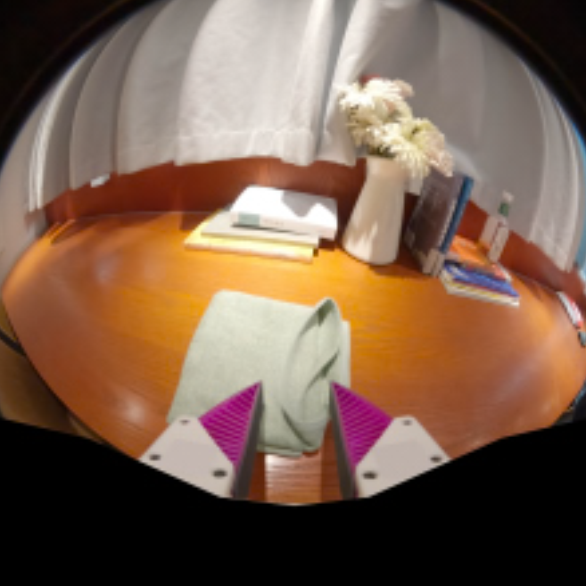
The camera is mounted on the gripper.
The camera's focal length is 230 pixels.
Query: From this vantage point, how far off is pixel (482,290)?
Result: Around 40.6 centimetres
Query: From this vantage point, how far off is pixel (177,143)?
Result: Around 36.0 centimetres
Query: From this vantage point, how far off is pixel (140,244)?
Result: Around 47.9 centimetres
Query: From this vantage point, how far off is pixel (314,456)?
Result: Around 19.4 centimetres
